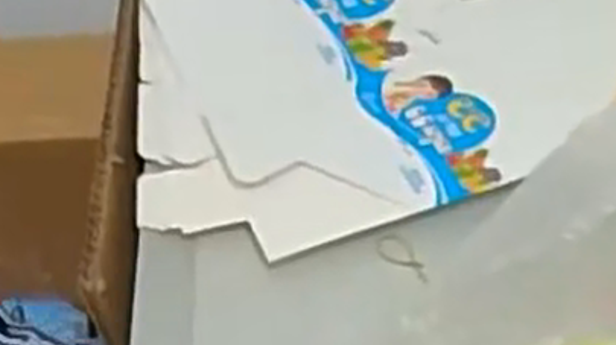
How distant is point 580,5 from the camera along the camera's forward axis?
642mm

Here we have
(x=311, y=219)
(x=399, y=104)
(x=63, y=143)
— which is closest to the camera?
(x=311, y=219)

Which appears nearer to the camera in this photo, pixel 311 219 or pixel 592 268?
pixel 592 268

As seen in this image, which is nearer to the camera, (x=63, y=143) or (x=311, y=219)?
(x=311, y=219)

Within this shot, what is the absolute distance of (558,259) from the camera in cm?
39.0

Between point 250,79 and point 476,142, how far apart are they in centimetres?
12.5

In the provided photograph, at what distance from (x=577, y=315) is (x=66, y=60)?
52.2 centimetres

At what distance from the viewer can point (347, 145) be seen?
0.567m

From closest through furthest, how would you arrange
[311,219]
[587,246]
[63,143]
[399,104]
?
[587,246] < [311,219] < [399,104] < [63,143]

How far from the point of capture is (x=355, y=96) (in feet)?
1.964

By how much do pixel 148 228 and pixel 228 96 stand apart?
90 millimetres

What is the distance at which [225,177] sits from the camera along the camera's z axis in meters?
0.554

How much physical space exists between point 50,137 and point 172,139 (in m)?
0.228

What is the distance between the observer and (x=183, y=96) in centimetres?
60.5

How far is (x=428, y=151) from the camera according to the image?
0.559 meters

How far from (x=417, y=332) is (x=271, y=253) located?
0.436 ft

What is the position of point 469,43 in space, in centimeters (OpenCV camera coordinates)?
(8.4, -6.7, 62.5)

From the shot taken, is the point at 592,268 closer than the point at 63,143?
Yes

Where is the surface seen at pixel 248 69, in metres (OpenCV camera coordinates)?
(-0.031, -0.053, 0.620)

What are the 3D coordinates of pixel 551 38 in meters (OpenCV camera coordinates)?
(0.126, -0.070, 0.624)

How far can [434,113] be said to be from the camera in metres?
0.577

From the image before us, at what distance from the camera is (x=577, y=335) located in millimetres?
405
